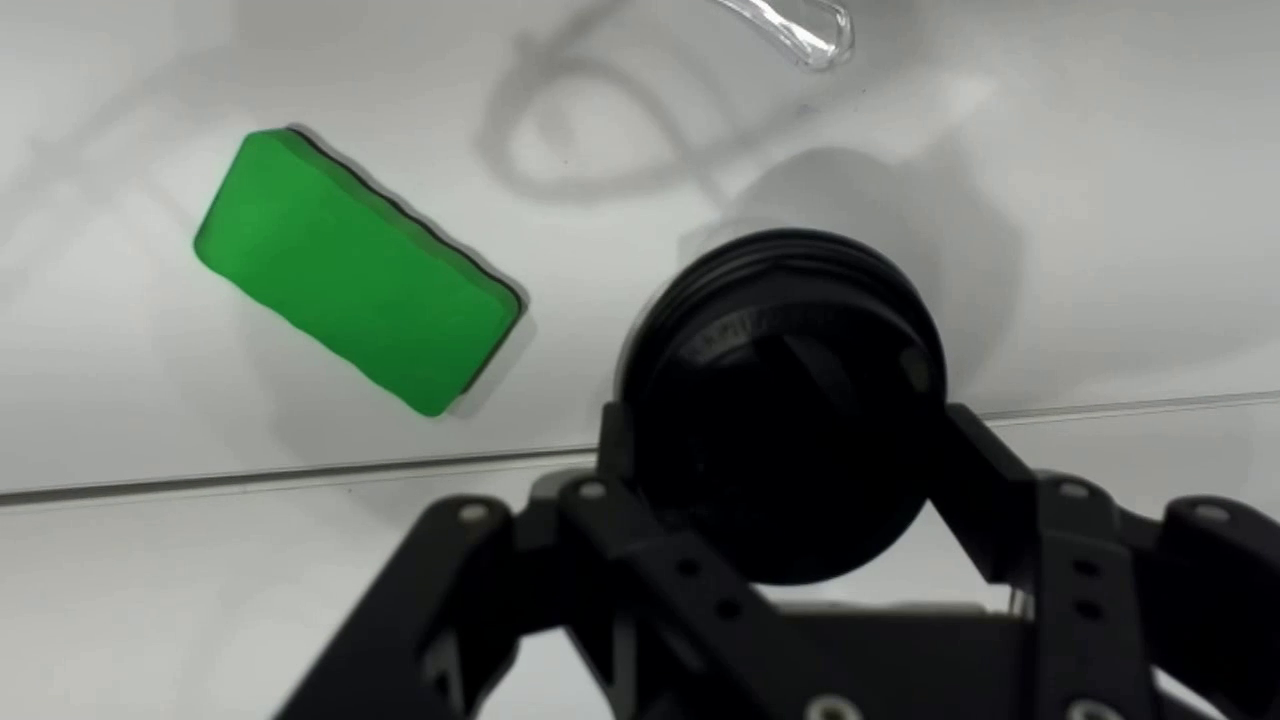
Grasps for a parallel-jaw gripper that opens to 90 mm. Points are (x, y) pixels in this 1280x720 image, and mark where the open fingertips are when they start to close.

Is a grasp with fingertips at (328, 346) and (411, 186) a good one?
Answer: Yes

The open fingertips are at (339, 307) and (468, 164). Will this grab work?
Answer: No

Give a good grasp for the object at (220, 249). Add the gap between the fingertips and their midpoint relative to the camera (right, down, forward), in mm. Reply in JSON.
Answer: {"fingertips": [[319, 356], [422, 174]], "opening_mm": 85, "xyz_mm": [-101, -34, 269]}

